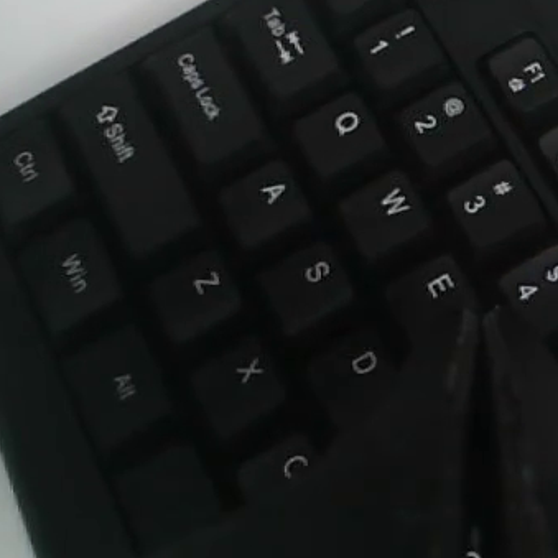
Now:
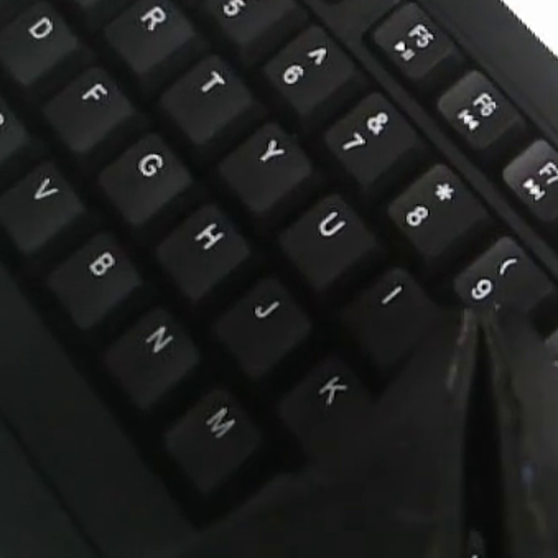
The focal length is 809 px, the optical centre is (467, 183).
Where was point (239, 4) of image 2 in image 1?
out of view
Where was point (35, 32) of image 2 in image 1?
[357, 363]
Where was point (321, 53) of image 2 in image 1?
out of view
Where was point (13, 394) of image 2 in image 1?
out of view
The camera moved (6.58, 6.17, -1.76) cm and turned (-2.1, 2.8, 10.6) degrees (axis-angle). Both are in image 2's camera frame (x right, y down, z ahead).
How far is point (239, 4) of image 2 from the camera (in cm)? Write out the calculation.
In image 1: out of view, so can't triangulate
Depth ≈ 16.3 cm
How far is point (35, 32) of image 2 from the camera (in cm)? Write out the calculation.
In image 1: (357, 363)
Lens distortion: small
Corrected for the turn = (357, 363) rotated by (2.1, -2.8, -10.6) degrees = (350, 354)
Shift in y = 354 − 32 = 322 px
Pixels from centre = 354 − 183 = 171 px
Depth = (focal length × move down − pixels from centre × move ahead) ÷ shift = (809 × 6.17 − 171 × (-1.76)) ÷ 322 = (4991.53 − (-300.96)) ÷ 322 = 5292.49 ÷ 322 = 16.4 cm
